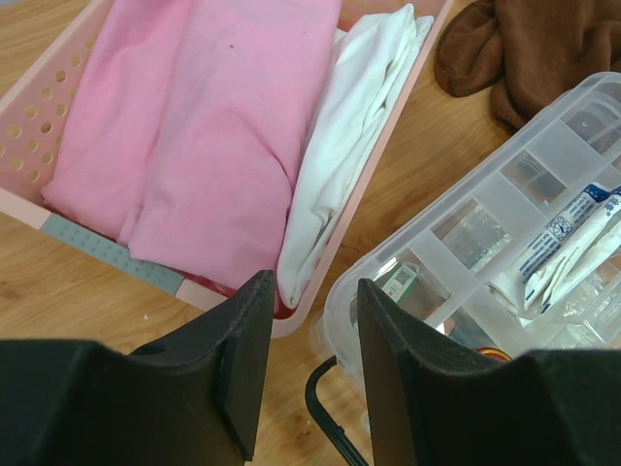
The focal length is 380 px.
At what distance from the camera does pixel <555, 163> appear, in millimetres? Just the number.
195
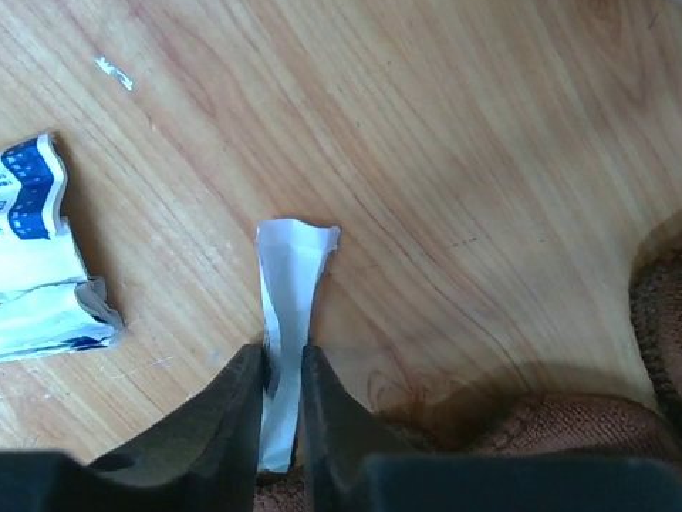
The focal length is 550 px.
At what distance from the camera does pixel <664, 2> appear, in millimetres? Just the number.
113
